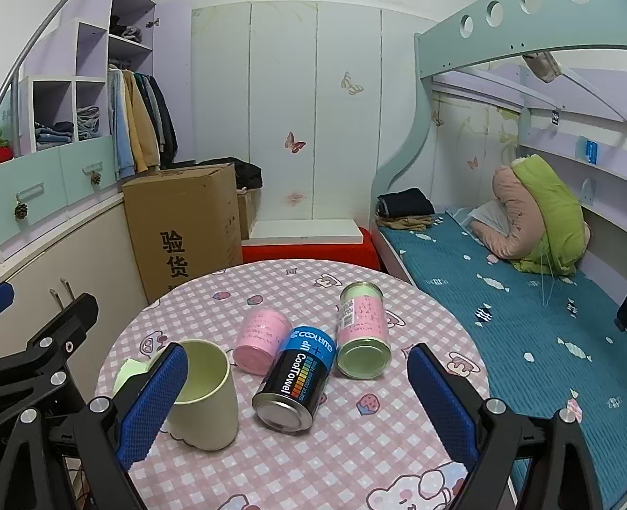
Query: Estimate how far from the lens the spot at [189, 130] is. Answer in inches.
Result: 60in.
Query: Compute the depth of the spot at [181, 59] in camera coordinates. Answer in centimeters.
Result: 130cm.
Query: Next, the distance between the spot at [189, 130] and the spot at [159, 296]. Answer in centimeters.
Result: 100cm.
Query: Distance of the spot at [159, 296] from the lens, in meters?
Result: 1.25m.
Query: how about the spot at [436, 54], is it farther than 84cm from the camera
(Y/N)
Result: Y.
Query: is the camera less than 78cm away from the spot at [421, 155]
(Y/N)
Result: N.
